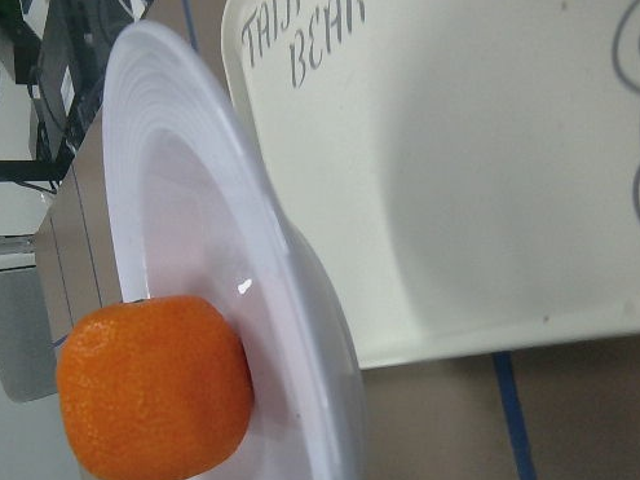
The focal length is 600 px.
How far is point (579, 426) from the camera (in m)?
0.246
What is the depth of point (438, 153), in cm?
28.7
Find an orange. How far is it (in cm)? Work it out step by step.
Location: (155, 405)
Edges: (60, 407), (250, 375)
Size in the image = sqrt((250 - 60)^2 + (407 - 375)^2) = 193 px
True size: about 6.5 cm
Distance = focal length * true size / size in the image = 600 * 6.5 / 193 = 20.2 cm
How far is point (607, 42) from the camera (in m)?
0.213
